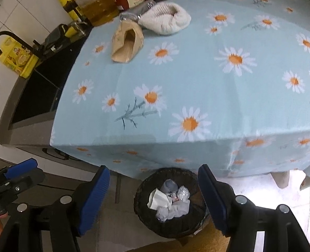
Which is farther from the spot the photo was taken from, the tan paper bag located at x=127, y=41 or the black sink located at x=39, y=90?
The black sink.
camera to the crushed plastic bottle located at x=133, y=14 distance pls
0.286 m.
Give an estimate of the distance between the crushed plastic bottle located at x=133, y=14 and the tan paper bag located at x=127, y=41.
0.073 m.
